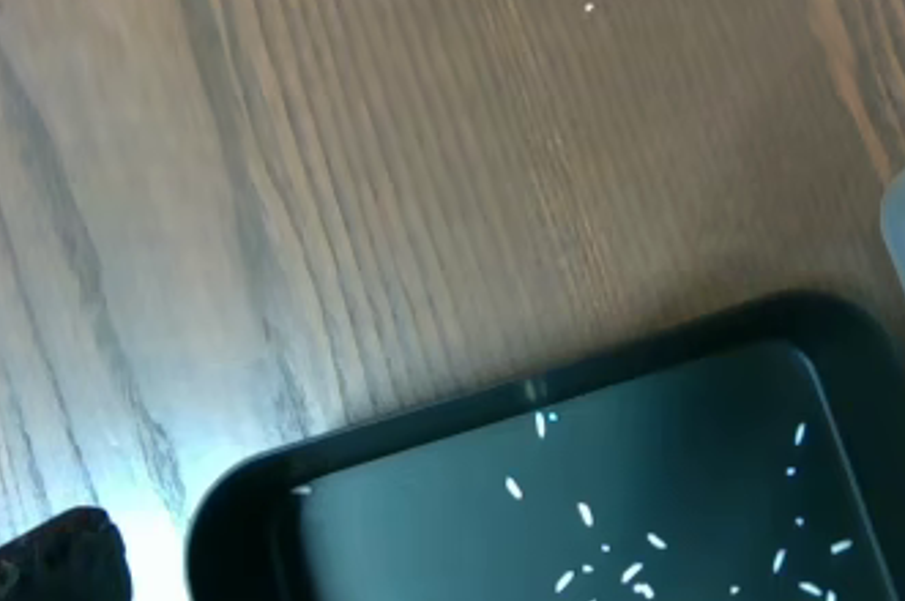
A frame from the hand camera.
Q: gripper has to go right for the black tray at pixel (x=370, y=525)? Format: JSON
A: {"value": false}
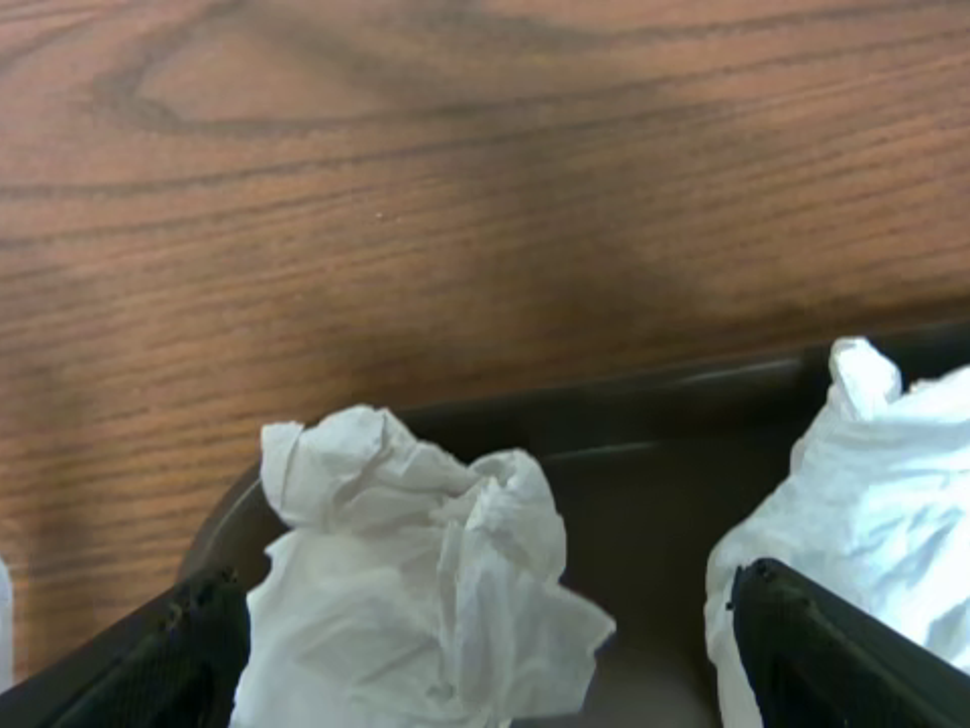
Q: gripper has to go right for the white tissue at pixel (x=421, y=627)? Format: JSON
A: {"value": false}
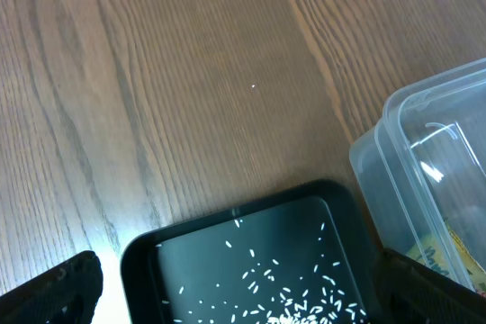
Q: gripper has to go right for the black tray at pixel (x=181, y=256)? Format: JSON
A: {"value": false}
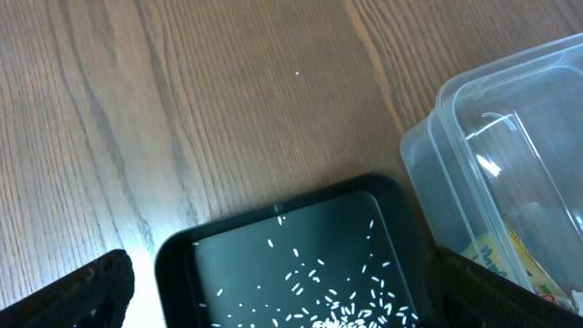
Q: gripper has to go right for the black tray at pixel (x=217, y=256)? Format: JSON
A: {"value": false}
